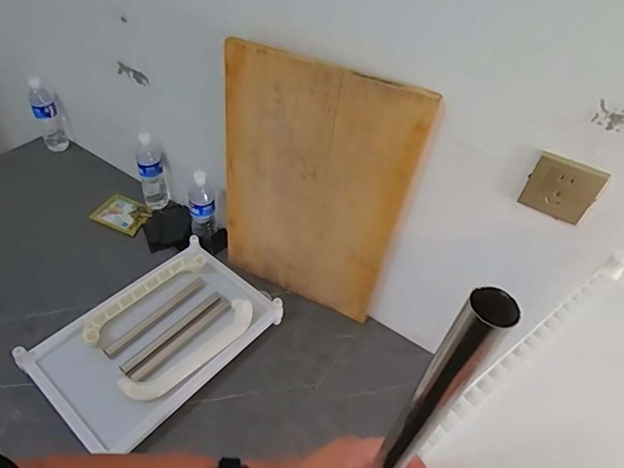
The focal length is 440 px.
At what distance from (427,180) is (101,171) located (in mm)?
934

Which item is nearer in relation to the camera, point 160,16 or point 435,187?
point 435,187

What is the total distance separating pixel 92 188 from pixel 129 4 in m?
0.524

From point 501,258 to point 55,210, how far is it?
4.054ft

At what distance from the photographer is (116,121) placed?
57.81 inches

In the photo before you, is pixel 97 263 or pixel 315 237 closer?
pixel 315 237

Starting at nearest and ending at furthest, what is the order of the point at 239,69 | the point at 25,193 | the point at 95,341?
the point at 239,69
the point at 95,341
the point at 25,193

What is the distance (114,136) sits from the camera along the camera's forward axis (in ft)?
4.906

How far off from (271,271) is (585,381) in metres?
0.662

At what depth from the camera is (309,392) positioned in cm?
88.5

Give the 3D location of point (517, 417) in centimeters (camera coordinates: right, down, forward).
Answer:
(19.7, 17.6, 43.2)

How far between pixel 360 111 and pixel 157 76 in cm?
94.7

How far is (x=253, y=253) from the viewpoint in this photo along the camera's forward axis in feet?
3.272

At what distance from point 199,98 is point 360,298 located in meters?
1.003

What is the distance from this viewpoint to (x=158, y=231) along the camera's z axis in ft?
3.704

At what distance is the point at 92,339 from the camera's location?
0.802 meters

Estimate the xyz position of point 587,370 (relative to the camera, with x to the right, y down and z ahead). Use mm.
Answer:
(287, 143, 475)

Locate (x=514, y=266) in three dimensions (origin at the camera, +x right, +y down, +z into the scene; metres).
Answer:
(0.328, 0.053, 0.731)

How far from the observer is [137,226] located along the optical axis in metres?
1.111

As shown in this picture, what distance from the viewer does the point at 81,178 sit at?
4.204 feet

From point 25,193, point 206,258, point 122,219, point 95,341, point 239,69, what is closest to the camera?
point 239,69

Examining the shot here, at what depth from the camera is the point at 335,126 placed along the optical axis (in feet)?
2.411

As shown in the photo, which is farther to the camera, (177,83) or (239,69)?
(177,83)
